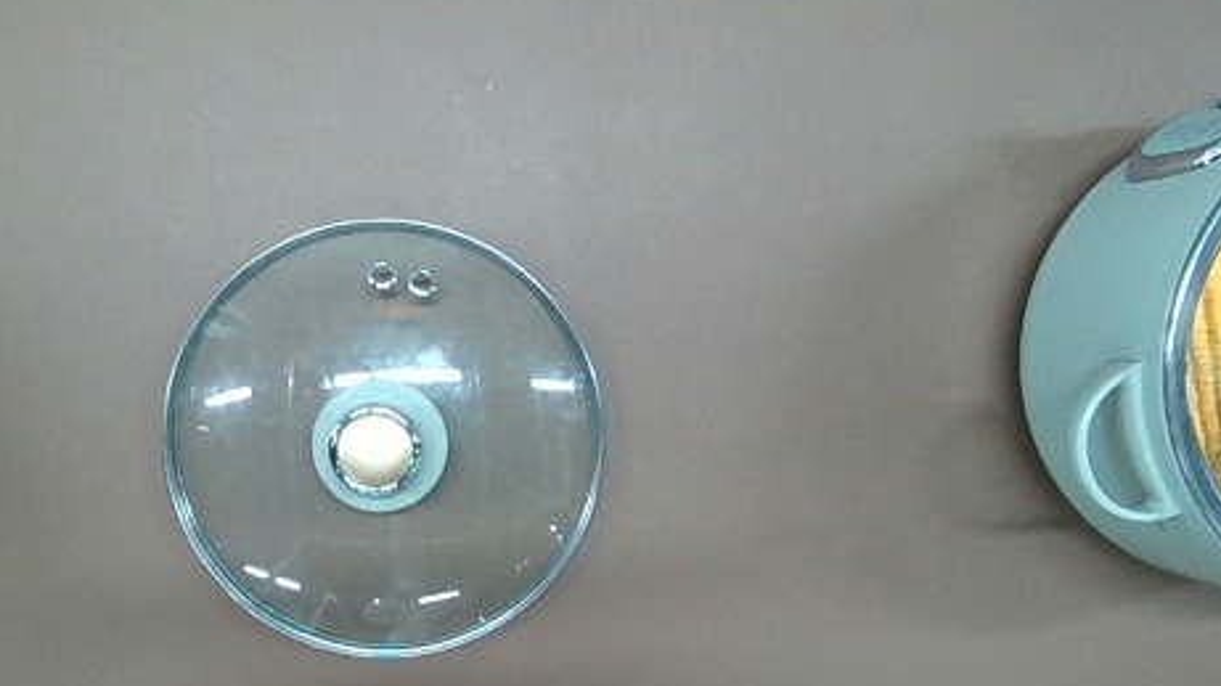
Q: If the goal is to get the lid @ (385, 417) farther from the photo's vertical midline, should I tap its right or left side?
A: right
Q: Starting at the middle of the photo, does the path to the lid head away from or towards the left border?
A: towards
